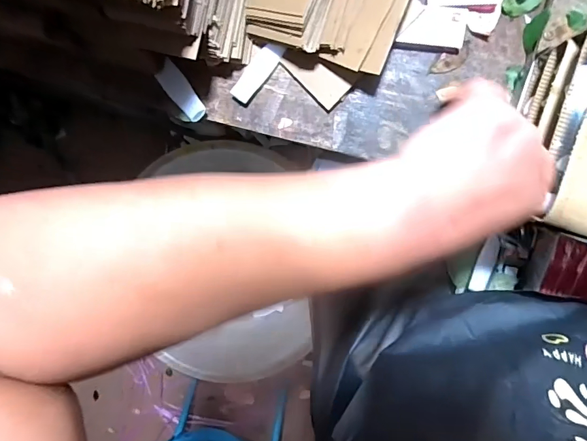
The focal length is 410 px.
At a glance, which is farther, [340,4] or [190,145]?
[190,145]

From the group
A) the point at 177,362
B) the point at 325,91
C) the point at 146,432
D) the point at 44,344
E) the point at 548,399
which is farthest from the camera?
the point at 146,432

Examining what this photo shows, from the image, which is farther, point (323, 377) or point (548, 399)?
point (323, 377)

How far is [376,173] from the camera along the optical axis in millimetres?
197

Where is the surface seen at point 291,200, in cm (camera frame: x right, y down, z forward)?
(-0.1, -0.9, 17.5)

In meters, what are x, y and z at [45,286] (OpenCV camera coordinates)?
(-0.081, 0.021, 0.132)

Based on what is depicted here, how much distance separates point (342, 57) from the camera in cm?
40.6

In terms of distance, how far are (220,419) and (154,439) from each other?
0.934ft

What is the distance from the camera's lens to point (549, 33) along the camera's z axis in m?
0.388

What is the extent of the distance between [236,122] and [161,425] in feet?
4.597

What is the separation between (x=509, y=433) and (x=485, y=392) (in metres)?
0.027

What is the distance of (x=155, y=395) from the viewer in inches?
53.97

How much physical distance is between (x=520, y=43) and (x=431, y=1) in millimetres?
102

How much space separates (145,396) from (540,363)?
140.4cm

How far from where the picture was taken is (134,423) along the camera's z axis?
4.660ft

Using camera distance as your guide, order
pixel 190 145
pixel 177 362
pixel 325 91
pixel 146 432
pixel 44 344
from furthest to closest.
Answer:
pixel 146 432
pixel 177 362
pixel 190 145
pixel 325 91
pixel 44 344

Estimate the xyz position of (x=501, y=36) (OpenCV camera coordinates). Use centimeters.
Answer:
(21.5, -19.0, 42.0)

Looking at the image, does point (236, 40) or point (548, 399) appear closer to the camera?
point (548, 399)

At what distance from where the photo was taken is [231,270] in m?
0.155

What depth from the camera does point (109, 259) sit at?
0.461 ft

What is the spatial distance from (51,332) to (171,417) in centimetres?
146.5

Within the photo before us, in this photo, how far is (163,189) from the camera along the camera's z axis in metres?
0.157

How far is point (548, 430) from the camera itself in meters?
0.204
